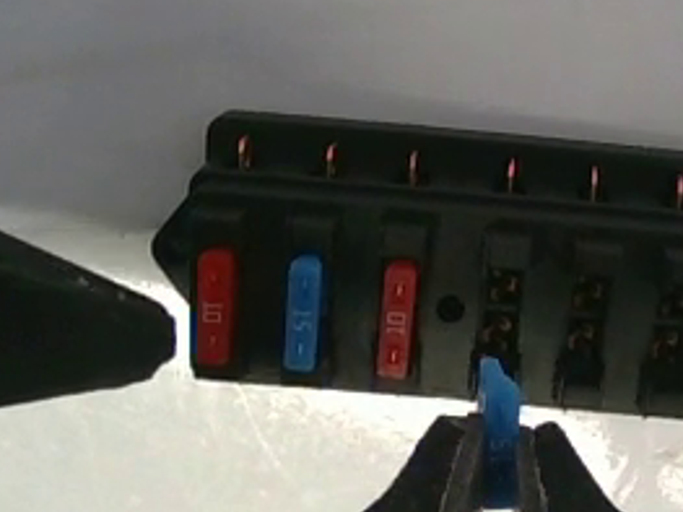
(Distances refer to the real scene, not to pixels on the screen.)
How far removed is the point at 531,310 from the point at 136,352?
2.65 inches

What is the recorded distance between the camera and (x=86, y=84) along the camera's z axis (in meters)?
0.203

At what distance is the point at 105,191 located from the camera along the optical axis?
0.684ft

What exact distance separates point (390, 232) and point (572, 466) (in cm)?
6.3

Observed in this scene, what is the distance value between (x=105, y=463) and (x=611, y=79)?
0.133 meters

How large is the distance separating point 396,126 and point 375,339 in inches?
1.60

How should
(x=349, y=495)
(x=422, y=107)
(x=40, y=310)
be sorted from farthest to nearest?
(x=349, y=495)
(x=422, y=107)
(x=40, y=310)

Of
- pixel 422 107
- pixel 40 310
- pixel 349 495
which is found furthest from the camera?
pixel 349 495

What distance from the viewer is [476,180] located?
0.179 metres

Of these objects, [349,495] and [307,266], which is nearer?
[307,266]

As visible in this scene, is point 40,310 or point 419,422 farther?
point 419,422

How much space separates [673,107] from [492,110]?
34 millimetres

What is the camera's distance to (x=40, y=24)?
201mm

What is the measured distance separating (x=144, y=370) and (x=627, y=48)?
0.104 metres

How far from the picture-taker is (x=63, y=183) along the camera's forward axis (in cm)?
21.0

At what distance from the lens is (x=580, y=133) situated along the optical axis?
191 millimetres

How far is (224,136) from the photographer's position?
0.620 ft

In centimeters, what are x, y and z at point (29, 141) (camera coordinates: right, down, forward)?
(-5.8, -2.1, 20.8)

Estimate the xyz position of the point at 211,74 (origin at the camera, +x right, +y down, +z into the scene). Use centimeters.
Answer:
(-2.3, -3.3, 19.8)

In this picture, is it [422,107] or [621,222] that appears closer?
[621,222]

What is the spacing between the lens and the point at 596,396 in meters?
0.172

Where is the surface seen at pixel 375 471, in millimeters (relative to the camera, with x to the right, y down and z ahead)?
(8, 46, 219)

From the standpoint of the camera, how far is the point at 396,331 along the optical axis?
170 mm
